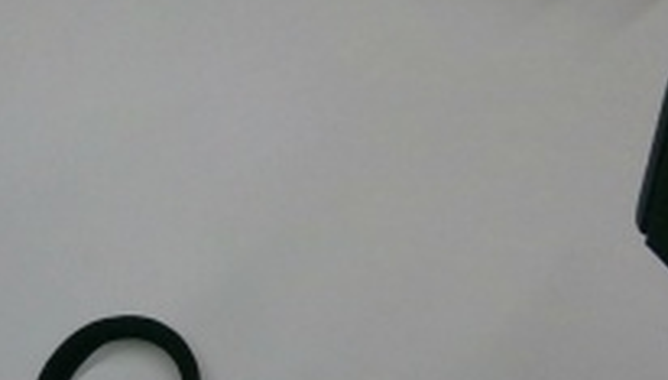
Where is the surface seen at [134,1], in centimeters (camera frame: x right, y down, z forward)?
(-10.9, -10.3, 36.8)

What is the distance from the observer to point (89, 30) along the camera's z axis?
1.146ft

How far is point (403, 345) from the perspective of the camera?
7.78 inches

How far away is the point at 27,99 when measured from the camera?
0.999 ft

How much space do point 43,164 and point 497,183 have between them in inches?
6.72

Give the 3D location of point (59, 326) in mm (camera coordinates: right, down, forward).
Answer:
(-83, 41, 209)

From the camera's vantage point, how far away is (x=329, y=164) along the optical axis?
25.5cm

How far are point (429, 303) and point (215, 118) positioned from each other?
12.1 centimetres

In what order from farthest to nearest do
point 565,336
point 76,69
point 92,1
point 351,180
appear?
point 92,1 > point 76,69 > point 351,180 > point 565,336

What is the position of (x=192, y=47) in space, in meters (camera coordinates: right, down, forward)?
(-0.067, -0.068, 0.326)

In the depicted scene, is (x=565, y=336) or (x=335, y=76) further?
(x=335, y=76)

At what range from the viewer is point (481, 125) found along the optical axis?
0.264 metres

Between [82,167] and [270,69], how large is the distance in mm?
92

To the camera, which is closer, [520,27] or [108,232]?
[108,232]

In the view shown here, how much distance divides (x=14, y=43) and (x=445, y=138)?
230 mm

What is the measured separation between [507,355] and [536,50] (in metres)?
0.151

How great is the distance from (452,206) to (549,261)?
3.5 centimetres

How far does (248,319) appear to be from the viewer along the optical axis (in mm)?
207

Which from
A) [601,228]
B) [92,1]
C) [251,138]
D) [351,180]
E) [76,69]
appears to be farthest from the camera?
[92,1]

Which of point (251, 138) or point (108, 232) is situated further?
point (251, 138)

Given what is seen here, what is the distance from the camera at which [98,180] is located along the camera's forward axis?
25.8 centimetres

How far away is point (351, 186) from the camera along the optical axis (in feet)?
0.806

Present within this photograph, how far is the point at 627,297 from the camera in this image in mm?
205
